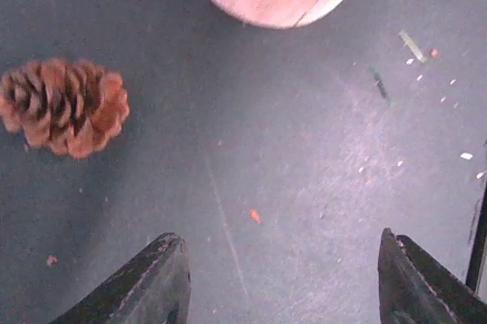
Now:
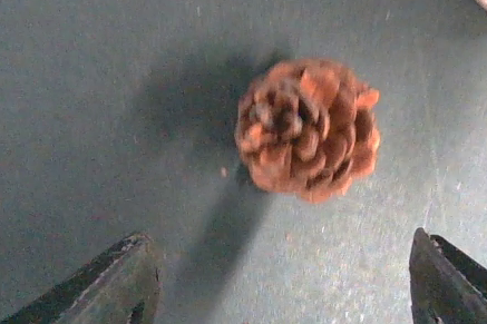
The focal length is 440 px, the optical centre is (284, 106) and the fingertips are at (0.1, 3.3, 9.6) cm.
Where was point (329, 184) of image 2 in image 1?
[74, 138]
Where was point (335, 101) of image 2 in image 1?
[66, 80]
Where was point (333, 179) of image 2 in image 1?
[75, 134]
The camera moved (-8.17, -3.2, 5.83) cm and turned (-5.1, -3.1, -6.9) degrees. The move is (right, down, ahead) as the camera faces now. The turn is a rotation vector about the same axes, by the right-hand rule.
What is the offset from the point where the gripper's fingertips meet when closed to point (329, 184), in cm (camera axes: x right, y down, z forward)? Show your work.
Match in image 1: (74, 138)
Lens distortion: small
Without the rotation = (74, 138) rotated by (5.1, 3.1, 6.9) degrees = (103, 75)
Parallax in x = 103 - 329 = -226 px
Pixels from centre = 103 - 284 = -181 px
Depth = (focal length × move right - pixels from centre × move ahead) / parallax = (440 × (-8.17) - (-181) × 5.83) / (-226) = (-3594.8 - (-1055.23)) / (-226) = -2539.57 / (-226) = 11.2 cm
Right of the camera = (x - centre x) × depth / focal length = (329 - 284) × 11.2 / 440 = 1.1 cm
Down from the camera = (y - centre y) × depth / focal length = (184 - 106) × 11.2 / 440 = 2.0 cm
Offset = (right, down, depth) - fingertips = (1.1, 2.0, 11.2) - (0.1, 3.3, 9.6) = (1.0, -1.3, 1.6) cm
Between the fingers? no
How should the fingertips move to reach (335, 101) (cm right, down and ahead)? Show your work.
Match in image 1: (66, 80)
Lens distortion: small
Without the rotation = (66, 80) rotated by (5.1, 3.1, 6.9) degrees = (99, 17)
Parallax in x = 99 - 335 = -236 px
Pixels from centre = 99 - 284 = -185 px
Depth = (focal length × move right - pixels from centre × move ahead) / parallax = (440 × (-8.17) - (-185) × 5.83) / (-236) = (-3594.8 - (-1078.55)) / (-236) = -2516.25 / (-236) = 10.7 cm
Right of the camera = (x - centre x) × depth / focal length = (335 - 284) × 10.7 / 440 = 1.2 cm
Down from the camera = (y - centre y) × depth / focal length = (101 - 106) × 10.7 / 440 = -0.1 cm
Offset = (right, down, depth) - fingertips = (1.2, -0.1, 10.7) - (0.1, 3.3, 9.6) = (1.1, -3.4, 1.1) cm
Between the fingers? no
